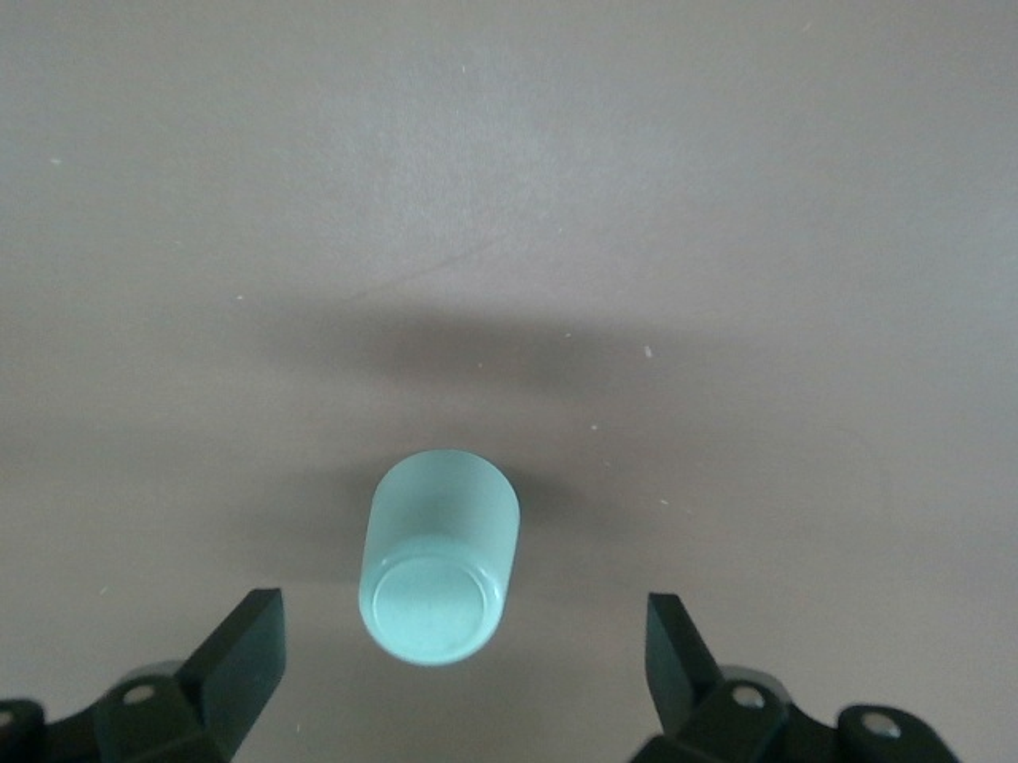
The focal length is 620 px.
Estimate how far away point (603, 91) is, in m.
0.276
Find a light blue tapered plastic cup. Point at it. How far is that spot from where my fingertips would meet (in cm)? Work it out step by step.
Where the fingertips would meet: at (472, 607), depth ≈ 16.4 cm
Light blue tapered plastic cup: at (442, 525), depth ≈ 24.6 cm
Forward = object depth − fingertip depth = 24.6 − 16.4 = 8.2 cm
Right of the fingertips ≈ -1.7 cm
Down from the fingertips ≈ -0.3 cm
Total distance = √(forward² + right² + down²) = √(8.2² + (-1.7)² + (-0.3)²) = 8.4 cm
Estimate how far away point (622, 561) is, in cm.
32.5
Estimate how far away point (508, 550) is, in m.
0.281
